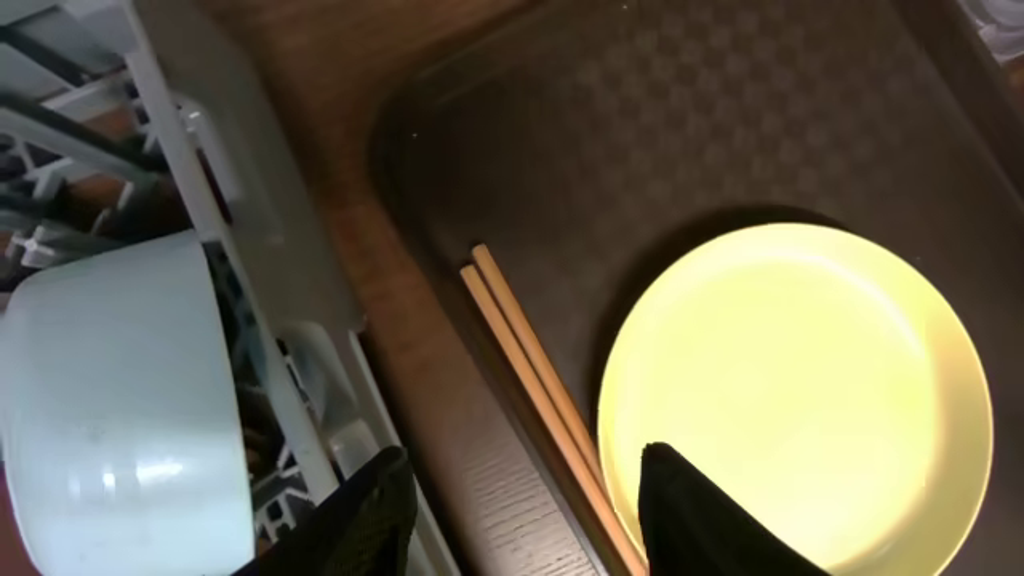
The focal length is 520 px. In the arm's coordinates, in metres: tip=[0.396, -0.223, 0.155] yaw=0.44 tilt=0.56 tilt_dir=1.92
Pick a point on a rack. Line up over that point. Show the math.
Rack: pixel (240, 208)
Where the gripper would land: (495, 391)
Offset right in the image ≈ -0.088 m
Offset up in the image ≈ 0.068 m
Image right, in the arm's axes = (cos(yaw), sin(yaw)) = (cos(0.44), sin(0.44)) = (0.905, 0.426)
Image up, in the arm's axes = (-sin(yaw), cos(yaw)) = (-0.426, 0.905)
Move = offset right · image right + offset up · image up = -0.088 · (0.905, 0.426) + 0.068 · (-0.426, 0.905) = (-0.109, 0.024) m
Goal = tip + move = (0.396, -0.223) + (-0.109, 0.024) = (0.287, -0.199) m
Length of the move = √((-0.109)² + 0.024²) = 0.112 m
Lined up already (within 0.02 m)? 0.112 ≥ 0.02, so no
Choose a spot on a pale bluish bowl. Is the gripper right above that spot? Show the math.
Pale bluish bowl: pixel (111, 418)
Where the gripper would land: (495, 391)
Offset right in the image ≈ -0.098 m
Offset up in the image ≈ 0.004 m
Image right, in the arm's axes = (cos(yaw), sin(yaw)) = (cos(0.44), sin(0.44)) = (0.905, 0.426)
Image up, in the arm's axes = (-sin(yaw), cos(yaw)) = (-0.426, 0.905)
Move = offset right · image right + offset up · image up = -0.098 · (0.905, 0.426) + 0.004 · (-0.426, 0.905) = (-0.090, -0.038) m
Goal = tip + move = (0.396, -0.223) + (-0.090, -0.038) = (0.306, -0.261) m
Length of the move = √((-0.090)² + (-0.038)²) = 0.098 m
Lined up (within 0.02 m)? 0.098 ≥ 0.02, so no
